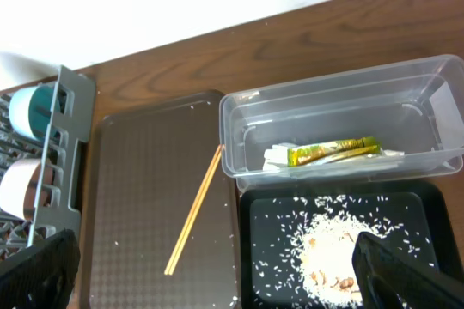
Looking at this frame, should the TCP go left to align with the black tray at column 424, row 218? Answer: No
Looking at this frame, should the TCP go left to align with the green-and-yellow wrapper at column 303, row 154? Answer: No
Measured only along the gripper's pointing direction, how far away from the fingertips is the black tray at column 424, row 218? (Unit: cm) Round it. Answer: 24 cm
Please tell me the depth of the green-and-yellow wrapper at column 303, row 154 as seen from the camera. (Unit: cm) Round it. Answer: 43 cm
